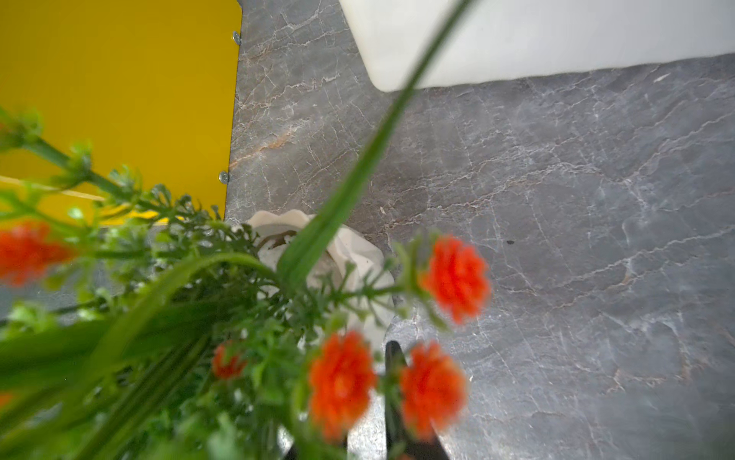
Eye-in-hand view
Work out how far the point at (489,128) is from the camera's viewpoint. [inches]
About 7.0 inches.
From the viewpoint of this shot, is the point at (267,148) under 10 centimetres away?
no
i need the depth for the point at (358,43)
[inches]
About 6.1 inches.
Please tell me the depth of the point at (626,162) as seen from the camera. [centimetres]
Maybe 15.4 centimetres.
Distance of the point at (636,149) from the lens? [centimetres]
It's about 15.4 centimetres away.
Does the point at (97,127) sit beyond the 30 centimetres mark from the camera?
no
